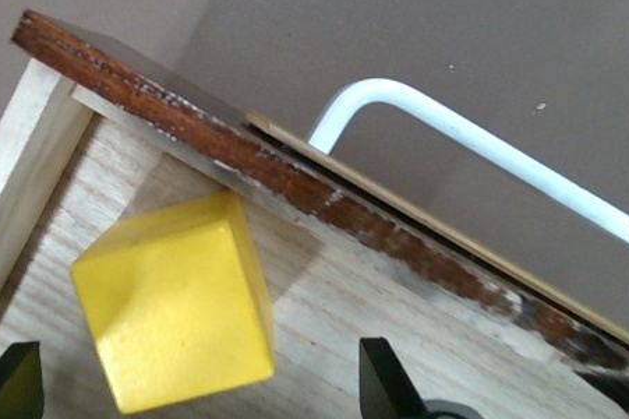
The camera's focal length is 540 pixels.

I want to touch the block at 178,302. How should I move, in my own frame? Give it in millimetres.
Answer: left by 5, up by 20, back by 12
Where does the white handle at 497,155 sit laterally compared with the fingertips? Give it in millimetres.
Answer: right by 89
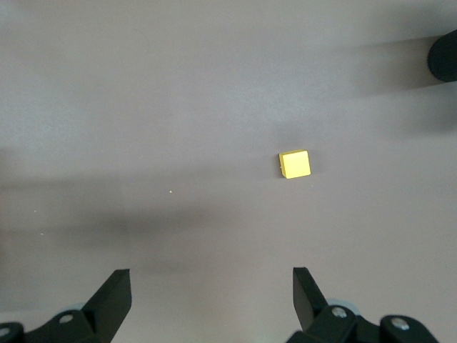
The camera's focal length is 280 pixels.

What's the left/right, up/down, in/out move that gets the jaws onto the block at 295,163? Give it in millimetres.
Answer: right by 142, up by 32, forward by 385
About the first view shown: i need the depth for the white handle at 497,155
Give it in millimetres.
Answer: 162
